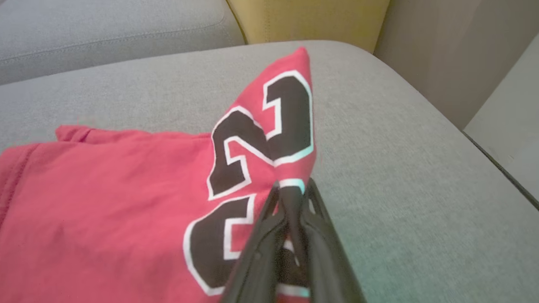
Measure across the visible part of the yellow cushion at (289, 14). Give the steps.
True size ~ 34.0 cm
Opposite edges: (234, 14), (384, 14)
Apparent size = 384 - 234 = 150 px
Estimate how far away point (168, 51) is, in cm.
46.6
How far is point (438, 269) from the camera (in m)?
0.161
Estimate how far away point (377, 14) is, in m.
0.514
